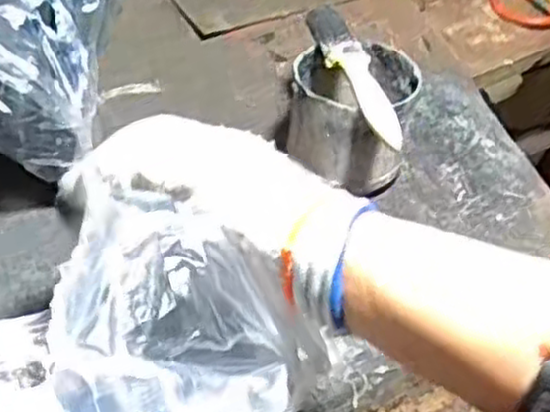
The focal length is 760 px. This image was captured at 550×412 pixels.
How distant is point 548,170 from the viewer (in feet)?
4.162

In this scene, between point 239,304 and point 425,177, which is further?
point 425,177

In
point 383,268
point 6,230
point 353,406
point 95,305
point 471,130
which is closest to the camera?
point 95,305

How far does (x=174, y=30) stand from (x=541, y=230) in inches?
14.74

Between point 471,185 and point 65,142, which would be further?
point 471,185

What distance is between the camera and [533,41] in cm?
79.8

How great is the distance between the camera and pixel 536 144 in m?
1.037

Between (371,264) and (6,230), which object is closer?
(371,264)

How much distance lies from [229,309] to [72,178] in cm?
11.6

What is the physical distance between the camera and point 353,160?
557mm

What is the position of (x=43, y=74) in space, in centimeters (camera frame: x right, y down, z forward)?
(-15.5, -8.8, 50.7)

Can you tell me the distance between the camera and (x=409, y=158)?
627 mm

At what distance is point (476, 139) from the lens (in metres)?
0.640

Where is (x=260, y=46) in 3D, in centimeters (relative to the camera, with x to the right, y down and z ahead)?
(-1.4, -15.0, 71.3)

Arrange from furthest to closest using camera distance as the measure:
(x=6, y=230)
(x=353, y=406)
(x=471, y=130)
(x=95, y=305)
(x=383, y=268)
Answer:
(x=471, y=130) → (x=6, y=230) → (x=353, y=406) → (x=383, y=268) → (x=95, y=305)

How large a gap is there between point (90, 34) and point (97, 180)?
0.259 meters

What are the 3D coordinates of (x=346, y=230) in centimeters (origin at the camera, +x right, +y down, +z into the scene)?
(3.3, 1.1, 35.7)

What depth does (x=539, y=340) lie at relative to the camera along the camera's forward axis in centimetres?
30.7

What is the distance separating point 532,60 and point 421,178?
276 millimetres

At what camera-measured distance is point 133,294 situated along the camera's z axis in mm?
325

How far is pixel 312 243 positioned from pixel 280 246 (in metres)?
0.015

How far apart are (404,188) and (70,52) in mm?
270

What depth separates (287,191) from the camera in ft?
1.224
